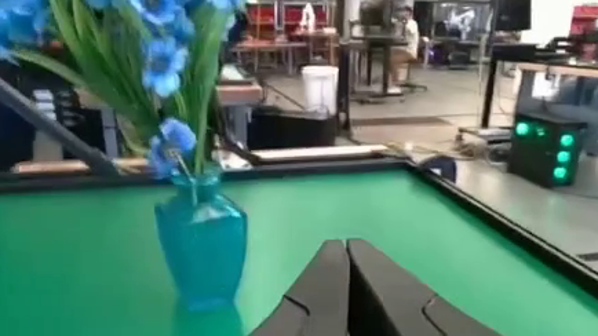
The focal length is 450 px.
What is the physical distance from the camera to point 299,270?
0.47m

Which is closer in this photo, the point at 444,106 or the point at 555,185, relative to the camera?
the point at 555,185

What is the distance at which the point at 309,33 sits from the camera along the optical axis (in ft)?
15.85

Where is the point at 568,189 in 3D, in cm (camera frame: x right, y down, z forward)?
(212.0, 17.0, 349.5)

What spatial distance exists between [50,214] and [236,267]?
1.213ft

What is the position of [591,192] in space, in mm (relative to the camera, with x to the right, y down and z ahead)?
(2256, 188, 3418)

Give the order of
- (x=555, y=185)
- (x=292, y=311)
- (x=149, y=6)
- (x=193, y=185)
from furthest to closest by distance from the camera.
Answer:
(x=555, y=185) > (x=193, y=185) > (x=149, y=6) > (x=292, y=311)

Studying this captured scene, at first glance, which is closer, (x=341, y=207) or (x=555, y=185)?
(x=341, y=207)

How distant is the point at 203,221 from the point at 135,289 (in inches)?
5.06

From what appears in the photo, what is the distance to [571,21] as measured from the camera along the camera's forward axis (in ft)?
11.03

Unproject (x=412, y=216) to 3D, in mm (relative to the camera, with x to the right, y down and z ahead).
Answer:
(156, 68, 612)

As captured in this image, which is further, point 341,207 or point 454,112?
point 454,112

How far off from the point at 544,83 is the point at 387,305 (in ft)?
14.54

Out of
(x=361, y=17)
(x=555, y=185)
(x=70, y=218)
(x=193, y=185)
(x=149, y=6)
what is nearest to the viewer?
(x=149, y=6)

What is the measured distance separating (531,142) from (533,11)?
3.352ft

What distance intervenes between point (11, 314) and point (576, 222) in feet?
10.75

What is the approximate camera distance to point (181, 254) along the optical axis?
36.7 centimetres

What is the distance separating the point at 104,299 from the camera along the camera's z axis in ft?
1.35

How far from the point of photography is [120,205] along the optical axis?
64.3 centimetres

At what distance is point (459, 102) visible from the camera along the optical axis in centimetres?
488.4

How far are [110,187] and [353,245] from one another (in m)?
0.71

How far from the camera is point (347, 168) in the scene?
815mm

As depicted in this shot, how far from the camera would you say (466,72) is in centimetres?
497.2
